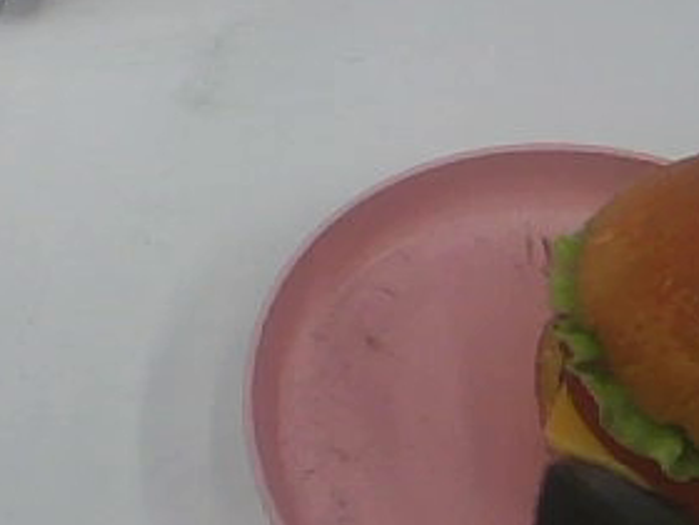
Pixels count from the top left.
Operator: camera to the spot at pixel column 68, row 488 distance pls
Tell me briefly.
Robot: I'd estimate 15.3 inches.
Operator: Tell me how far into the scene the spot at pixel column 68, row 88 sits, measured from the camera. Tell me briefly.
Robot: 19.7 inches from the camera.
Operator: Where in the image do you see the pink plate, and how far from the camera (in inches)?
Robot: column 375, row 408, 16.0 inches
